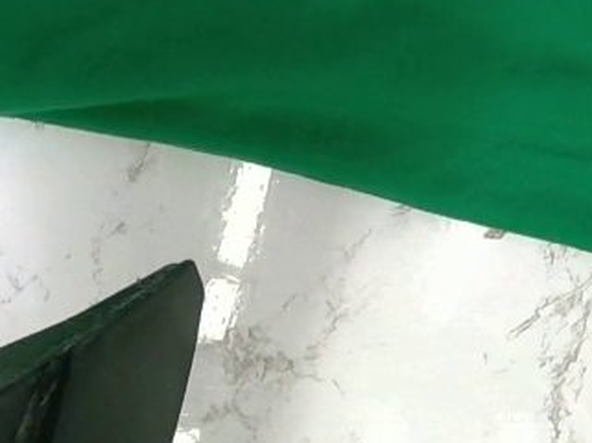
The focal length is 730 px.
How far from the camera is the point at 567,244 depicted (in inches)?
11.96

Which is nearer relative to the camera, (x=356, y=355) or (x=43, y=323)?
(x=43, y=323)

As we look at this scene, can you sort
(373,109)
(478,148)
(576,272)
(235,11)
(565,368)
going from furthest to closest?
(565,368)
(576,272)
(478,148)
(373,109)
(235,11)

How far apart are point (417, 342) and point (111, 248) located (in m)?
0.132

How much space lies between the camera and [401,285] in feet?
0.948

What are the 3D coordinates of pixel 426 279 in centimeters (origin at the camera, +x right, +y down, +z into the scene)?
(5.4, 2.4, 29.2)

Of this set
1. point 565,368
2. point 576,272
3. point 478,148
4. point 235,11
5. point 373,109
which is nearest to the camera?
point 235,11

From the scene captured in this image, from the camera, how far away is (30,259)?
24.1 centimetres

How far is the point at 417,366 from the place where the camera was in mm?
310

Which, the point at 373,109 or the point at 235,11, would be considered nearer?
the point at 235,11

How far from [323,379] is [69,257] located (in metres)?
0.111

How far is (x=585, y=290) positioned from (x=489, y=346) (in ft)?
0.176

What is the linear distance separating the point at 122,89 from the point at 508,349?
0.204 metres

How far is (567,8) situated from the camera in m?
0.255

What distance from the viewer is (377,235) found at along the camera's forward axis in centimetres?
27.6

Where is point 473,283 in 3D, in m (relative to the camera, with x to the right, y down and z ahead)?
(0.075, 0.026, 0.301)

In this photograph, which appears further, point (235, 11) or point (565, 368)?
point (565, 368)

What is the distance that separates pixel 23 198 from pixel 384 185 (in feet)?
0.386

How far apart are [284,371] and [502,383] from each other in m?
0.110

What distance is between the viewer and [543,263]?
1.011ft

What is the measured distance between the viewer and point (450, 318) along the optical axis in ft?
0.999

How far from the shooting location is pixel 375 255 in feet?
0.917

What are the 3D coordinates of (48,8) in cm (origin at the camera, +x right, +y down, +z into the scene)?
(-6.6, -5.8, 20.5)
